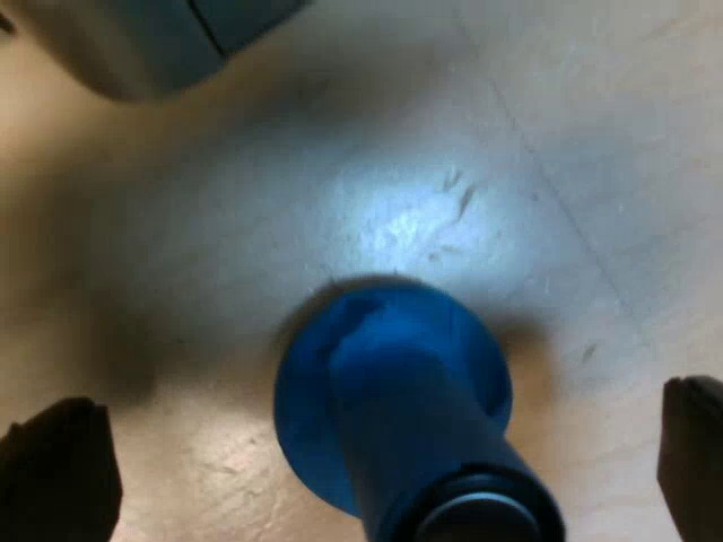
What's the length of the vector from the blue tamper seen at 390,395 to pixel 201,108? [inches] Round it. I'd say 3in.
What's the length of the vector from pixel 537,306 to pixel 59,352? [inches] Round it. I'd say 4in.
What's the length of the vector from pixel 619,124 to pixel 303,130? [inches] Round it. I'd say 3in.
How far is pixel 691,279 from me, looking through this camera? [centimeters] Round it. It's roughly 16cm from the lens.
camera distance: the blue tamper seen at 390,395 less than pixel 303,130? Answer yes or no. Yes
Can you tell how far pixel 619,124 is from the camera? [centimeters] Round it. Estimated at 15cm.
